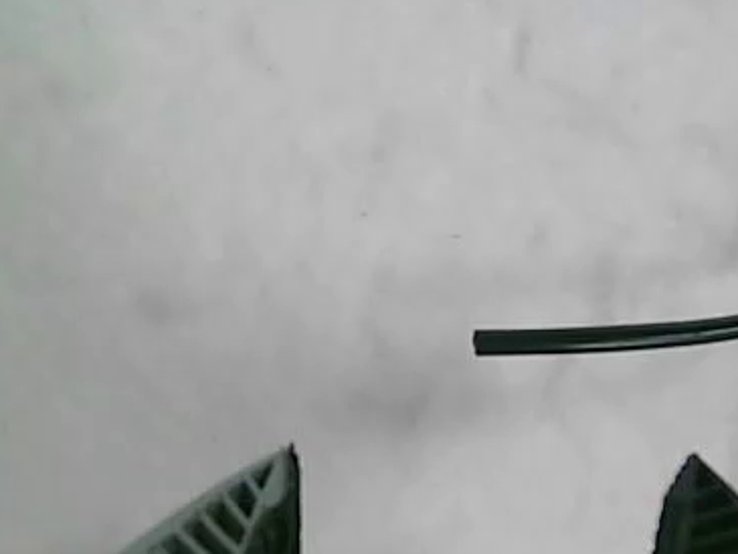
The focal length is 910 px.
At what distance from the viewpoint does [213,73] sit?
175 millimetres

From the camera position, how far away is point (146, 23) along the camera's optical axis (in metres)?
0.178

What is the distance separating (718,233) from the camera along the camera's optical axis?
16.5 centimetres

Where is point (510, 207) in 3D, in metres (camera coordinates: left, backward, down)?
(-0.026, -0.166, -0.013)

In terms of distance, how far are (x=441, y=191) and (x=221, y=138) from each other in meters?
0.043

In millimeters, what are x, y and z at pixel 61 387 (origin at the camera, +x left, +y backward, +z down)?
(56, -165, 20)

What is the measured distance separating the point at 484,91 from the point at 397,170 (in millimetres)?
22

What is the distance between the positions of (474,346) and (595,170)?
0.039 meters

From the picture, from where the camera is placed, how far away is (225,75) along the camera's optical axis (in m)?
0.175

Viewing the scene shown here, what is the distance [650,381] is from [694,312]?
14 mm

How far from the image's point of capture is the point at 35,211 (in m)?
0.172

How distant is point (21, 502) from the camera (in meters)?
0.161

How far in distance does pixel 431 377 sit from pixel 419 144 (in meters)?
0.043

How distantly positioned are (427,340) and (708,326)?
47 mm

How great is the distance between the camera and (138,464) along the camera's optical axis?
0.529 ft

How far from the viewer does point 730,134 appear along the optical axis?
17.1 centimetres

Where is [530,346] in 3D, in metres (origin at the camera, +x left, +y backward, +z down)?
(-0.028, -0.158, 0.012)

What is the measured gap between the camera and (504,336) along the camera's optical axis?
0.526 feet
